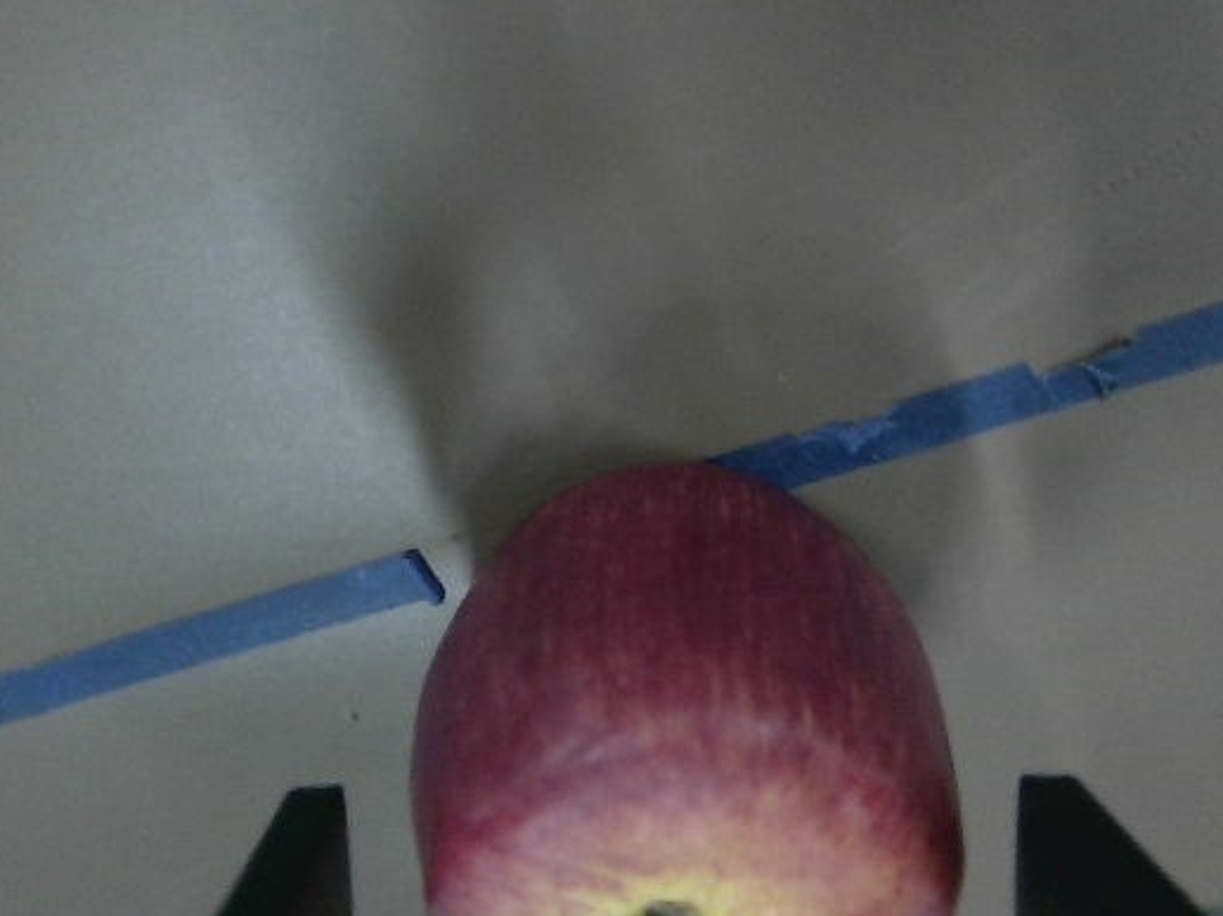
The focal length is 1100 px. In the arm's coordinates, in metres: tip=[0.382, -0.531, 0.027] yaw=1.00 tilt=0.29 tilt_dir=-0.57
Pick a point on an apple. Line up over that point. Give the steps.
Apple: pixel (680, 763)
Going straight down, the gripper lands at: (661, 671)
Offset right in the picture ≈ -0.002 m
Offset up in the picture ≈ 0.035 m, ignoring height (the point only appears below the landing spot because of the viewpoint)
Picture right, in the arm's axes = (cos(yaw), sin(yaw)) = (cos(1.00), sin(1.00)) = (0.540, 0.841)
Picture up, in the arm's axes = (-sin(yaw), cos(yaw)) = (-0.841, 0.540)
Move = offset right * picture right + offset up * picture up = -0.002 * (0.540, 0.841) + 0.035 * (-0.841, 0.540) = (-0.031, 0.017) m
Goal = tip + move = (0.382, -0.531) + (-0.031, 0.017) = (0.351, -0.514) m
Distance to move = sqrt((-0.031)^2 + 0.017^2) = 0.035 m
Lined up to begin with (within 0.02 m)? 0.035 >= 0.02, so no
